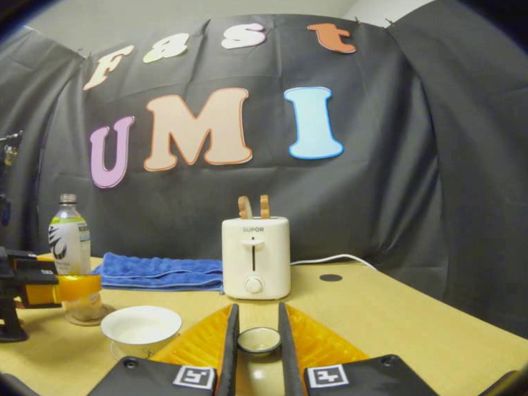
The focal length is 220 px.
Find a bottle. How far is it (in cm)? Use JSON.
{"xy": [69, 230], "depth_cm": 23.8}
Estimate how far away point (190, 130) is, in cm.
72.9
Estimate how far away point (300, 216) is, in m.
0.717
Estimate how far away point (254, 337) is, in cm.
11.8
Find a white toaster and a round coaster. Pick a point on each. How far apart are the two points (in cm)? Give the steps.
White toaster: at (255, 235), depth: about 41.9 cm
Round coaster: at (107, 307), depth: about 32.2 cm
Offset in the image plane: about 32.6 cm
Depth offset = 41.9 - 32.2 = 9.7 cm
Total distance = sqrt(offset in the image plane^2 + depth offset^2) = sqrt(32.6^2 + 9.7^2) = 34.0 cm
